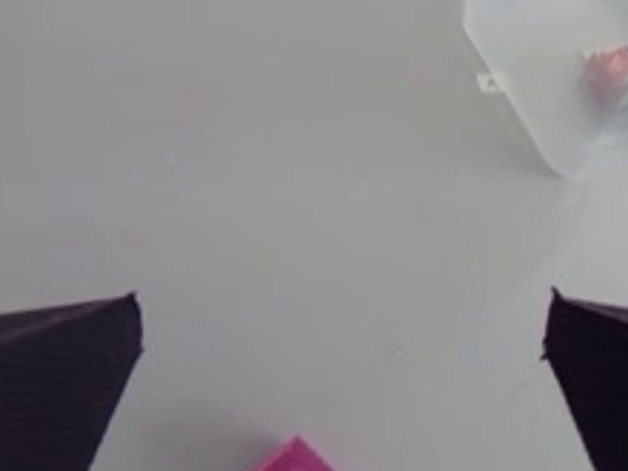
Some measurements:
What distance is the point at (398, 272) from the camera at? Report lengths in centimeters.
32.9 centimeters

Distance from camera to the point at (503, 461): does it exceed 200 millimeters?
yes

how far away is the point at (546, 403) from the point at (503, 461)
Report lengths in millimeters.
35 millimeters

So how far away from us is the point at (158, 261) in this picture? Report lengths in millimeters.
335 millimeters

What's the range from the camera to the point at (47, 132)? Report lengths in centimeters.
37.6 centimeters

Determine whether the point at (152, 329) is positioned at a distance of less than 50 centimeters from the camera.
yes

